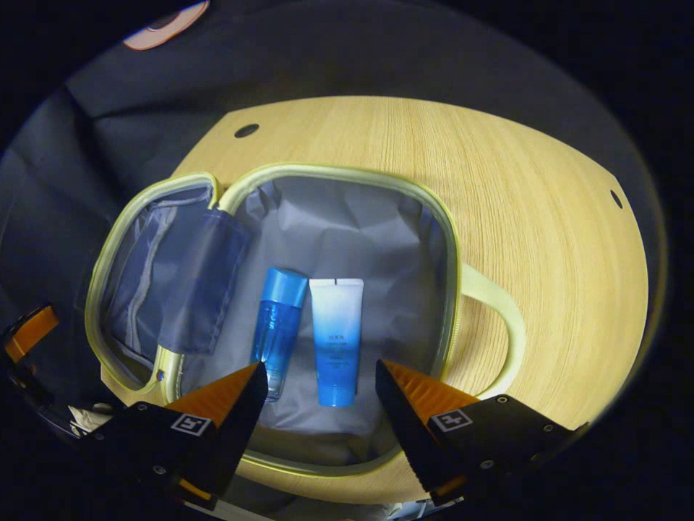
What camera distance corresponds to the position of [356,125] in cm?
34.1

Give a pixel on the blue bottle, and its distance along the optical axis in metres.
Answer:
(277, 323), 0.196 metres

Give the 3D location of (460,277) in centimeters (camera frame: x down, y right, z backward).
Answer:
(1.3, 8.1, -15.1)

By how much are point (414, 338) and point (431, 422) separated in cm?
12.6

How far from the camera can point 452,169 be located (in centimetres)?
28.7

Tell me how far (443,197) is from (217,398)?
317mm

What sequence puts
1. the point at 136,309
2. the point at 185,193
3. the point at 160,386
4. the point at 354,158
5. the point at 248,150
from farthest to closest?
the point at 248,150 → the point at 354,158 → the point at 185,193 → the point at 136,309 → the point at 160,386

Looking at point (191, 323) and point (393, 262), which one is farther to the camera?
point (393, 262)

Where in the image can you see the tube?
(335,340)

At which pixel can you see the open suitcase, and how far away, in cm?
(314, 172), 21.7 cm

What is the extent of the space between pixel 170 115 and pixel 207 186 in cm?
44.0

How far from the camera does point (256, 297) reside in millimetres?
227

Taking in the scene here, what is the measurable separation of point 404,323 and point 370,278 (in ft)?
0.196

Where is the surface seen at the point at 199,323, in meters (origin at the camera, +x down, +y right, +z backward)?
(0.065, -0.134, -0.175)

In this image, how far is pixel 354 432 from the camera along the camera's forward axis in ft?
0.534

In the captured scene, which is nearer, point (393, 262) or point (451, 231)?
point (451, 231)

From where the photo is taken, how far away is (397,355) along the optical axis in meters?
0.190

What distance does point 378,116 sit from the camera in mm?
347

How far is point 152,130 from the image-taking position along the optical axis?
14.10 inches

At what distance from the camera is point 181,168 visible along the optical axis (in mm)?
377
